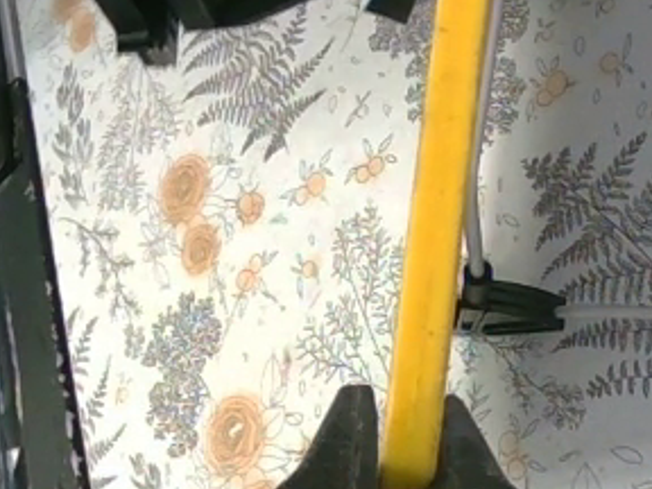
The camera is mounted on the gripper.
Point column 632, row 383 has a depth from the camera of 34.8 centimeters.
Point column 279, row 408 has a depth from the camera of 45.9 centimeters.
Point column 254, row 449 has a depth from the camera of 46.4 centimeters.
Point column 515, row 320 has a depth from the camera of 37.3 centimeters.
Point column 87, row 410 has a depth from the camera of 55.5 centimeters.
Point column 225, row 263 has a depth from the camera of 51.0 centimeters.
